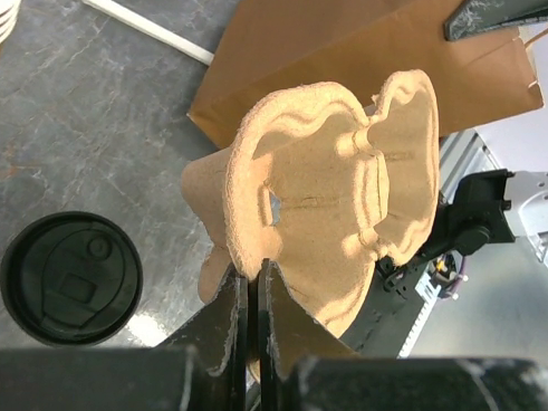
From this vantage point, how far off is the black lid @ column 70, row 276? In cm, please. -> The estimated depth of the black lid @ column 70, row 276 from the camera is 26.8 centimeters.
From this vantage point, how far off is point column 141, row 250? In cm, please. -> The estimated depth of point column 141, row 250 from the camera is 40.5 centimeters.
From this vantage point, how far off is point column 66, row 2? In cm, please. -> The estimated depth of point column 66, row 2 from the camera is 42.8 centimeters.
From this vantage point, how far off is point column 213, row 219? In cm, please. -> The estimated depth of point column 213, row 219 from the camera is 15.1 centimeters.
From this vantage point, how far off is point column 265, row 31? In cm, please. -> The estimated depth of point column 265, row 31 from the camera is 42.2 centimeters.
From this vantage point, how far off is point column 531, row 163? In cm, please. -> The estimated depth of point column 531, row 163 from the camera is 81.8 centimeters.
